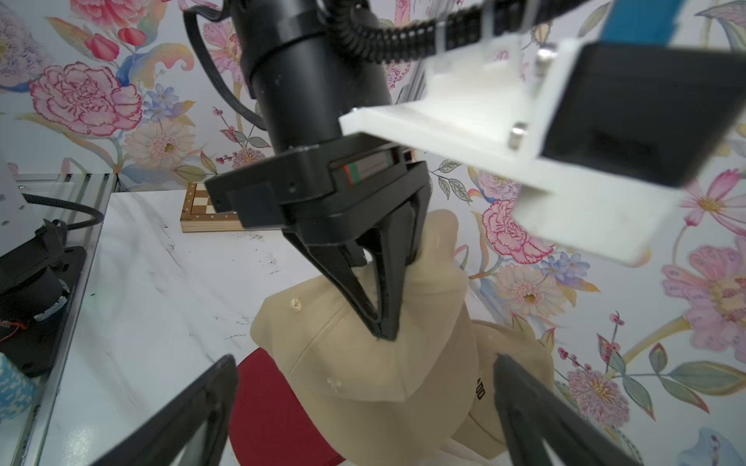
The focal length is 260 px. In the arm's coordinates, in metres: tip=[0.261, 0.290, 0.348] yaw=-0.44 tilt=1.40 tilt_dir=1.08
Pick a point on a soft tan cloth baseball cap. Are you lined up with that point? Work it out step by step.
Soft tan cloth baseball cap: at (364, 375)
Where the gripper would land if it went straight down: below the picture
Error right in the picture ≈ 0.015 m
Error up in the picture ≈ 0.026 m
Picture right, in the arm's axes = (cos(yaw), sin(yaw)) = (cos(-0.44), sin(-0.44)) = (0.905, -0.426)
Picture up, in the arm's axes = (-sin(yaw), cos(yaw)) = (0.426, 0.905)
Move = error right * picture right + error up * picture up = 0.015 * (0.905, -0.426) + 0.026 * (0.426, 0.905) = (0.025, 0.017) m
New position = tip + move = (0.261, 0.290) + (0.025, 0.017) = (0.286, 0.307) m
Length of the move = sqrt(0.025^2 + 0.017^2) = 0.030 m
Lined up (within 0.02 m)? 0.030 >= 0.02, so no
